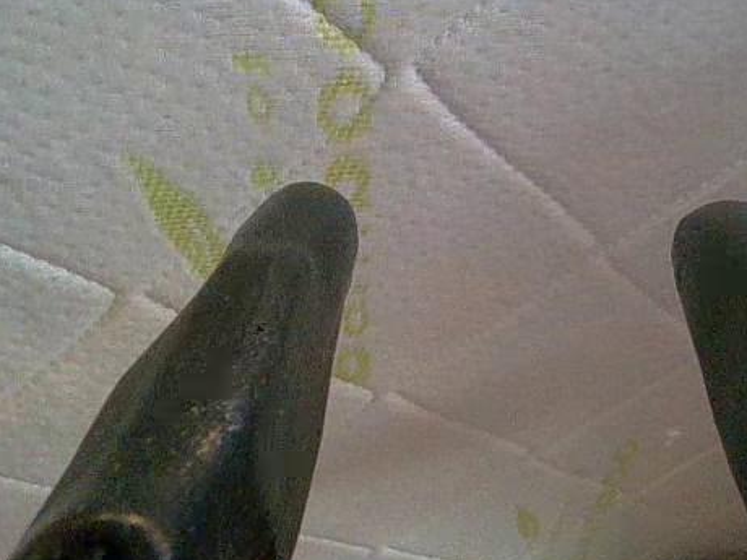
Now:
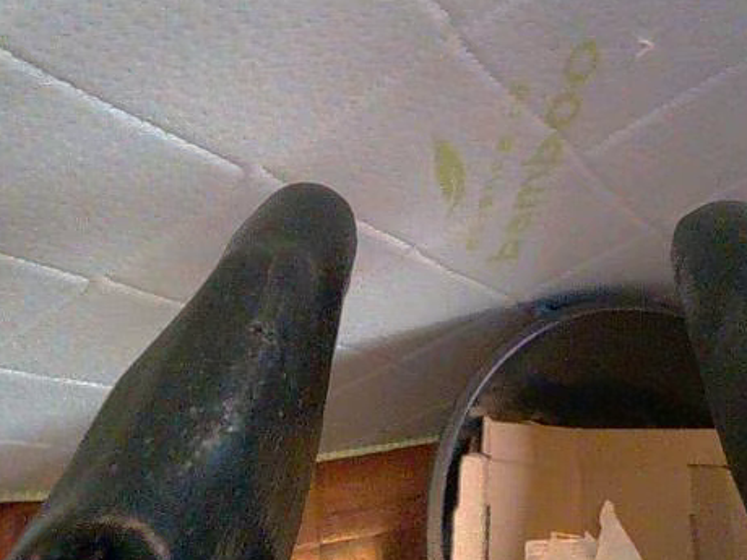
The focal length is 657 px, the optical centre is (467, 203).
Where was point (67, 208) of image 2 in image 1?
out of view
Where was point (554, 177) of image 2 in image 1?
[605, 518]
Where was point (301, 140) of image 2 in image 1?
[428, 533]
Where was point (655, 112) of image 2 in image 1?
[674, 477]
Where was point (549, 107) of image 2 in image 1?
[597, 489]
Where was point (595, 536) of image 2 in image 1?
out of view
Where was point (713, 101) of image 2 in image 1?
[717, 464]
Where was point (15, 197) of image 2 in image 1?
out of view
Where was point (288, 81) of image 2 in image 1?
[424, 510]
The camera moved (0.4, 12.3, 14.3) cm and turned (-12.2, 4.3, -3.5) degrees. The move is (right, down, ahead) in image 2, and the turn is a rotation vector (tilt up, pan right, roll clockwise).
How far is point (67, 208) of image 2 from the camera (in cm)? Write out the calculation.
Match in image 1: out of view, so can't triangulate
Depth by eye ≈ 24.5 cm
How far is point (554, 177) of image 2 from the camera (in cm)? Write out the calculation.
Match in image 1: (605, 518)
Lens distortion: small
Corrected for the turn = (605, 518) rotated by (12.2, -4.3, 3.5) degrees = (532, 363)
Disparity in y = 363 − 177 = 186 px
Pixels from centre = 363 − 203 = 160 px
Depth = (focal length × move down − pixels from centre × move ahead) / disparity = (657 × 12.3 − 160 × 14.3) / 186 = (8081.1 − 2288) / 186 = 5793.1 / 186 = 31.1 cm
